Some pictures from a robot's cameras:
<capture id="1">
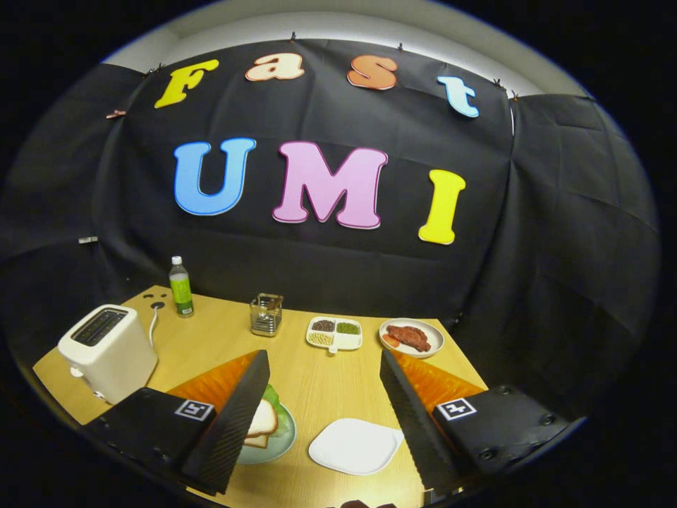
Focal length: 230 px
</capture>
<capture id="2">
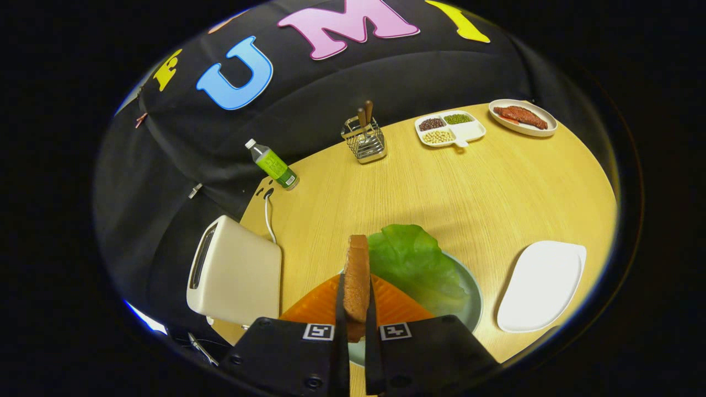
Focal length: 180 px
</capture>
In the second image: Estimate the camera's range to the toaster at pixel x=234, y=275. 21.7 cm
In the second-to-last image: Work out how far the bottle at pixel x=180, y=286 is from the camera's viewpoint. 57.9 cm
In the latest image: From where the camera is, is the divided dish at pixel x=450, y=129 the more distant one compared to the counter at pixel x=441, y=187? yes
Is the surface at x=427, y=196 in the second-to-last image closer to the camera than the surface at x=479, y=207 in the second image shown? no
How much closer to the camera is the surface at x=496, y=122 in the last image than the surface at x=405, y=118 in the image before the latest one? 38.4 cm
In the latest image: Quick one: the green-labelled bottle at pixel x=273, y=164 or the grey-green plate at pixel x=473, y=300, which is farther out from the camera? the green-labelled bottle
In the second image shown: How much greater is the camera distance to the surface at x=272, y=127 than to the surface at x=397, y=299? 46.9 cm
